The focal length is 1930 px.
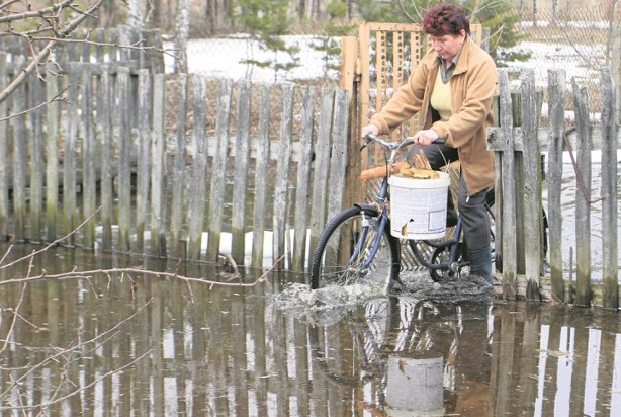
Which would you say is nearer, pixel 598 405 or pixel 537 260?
pixel 598 405

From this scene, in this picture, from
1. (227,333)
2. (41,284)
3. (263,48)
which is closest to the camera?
(227,333)

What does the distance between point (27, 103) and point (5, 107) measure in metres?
0.26

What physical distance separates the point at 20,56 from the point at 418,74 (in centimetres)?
504

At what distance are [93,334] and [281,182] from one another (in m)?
2.98

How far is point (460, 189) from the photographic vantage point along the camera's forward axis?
13.0 m

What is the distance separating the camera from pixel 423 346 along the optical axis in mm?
11242

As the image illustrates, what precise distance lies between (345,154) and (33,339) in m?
3.25

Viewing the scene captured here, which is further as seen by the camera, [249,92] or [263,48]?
[263,48]

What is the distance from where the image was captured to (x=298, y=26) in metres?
39.5

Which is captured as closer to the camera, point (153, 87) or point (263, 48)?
point (153, 87)

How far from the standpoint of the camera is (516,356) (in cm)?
1087

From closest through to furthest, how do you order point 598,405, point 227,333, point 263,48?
point 598,405 < point 227,333 < point 263,48

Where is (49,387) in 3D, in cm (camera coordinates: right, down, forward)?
(-135, 92, 1000)

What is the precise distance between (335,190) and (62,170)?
3.56 metres

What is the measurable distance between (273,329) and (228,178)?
1025 centimetres

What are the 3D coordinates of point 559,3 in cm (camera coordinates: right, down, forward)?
(648, -533, 5024)

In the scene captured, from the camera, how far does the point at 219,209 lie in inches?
578

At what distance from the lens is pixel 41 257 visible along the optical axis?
50.6 feet

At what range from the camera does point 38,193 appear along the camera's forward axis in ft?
53.2

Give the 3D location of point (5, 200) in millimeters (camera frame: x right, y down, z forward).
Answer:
(-2586, -64, 16387)

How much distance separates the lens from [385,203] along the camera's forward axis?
12.7 m

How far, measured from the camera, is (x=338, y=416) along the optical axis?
30.2 ft
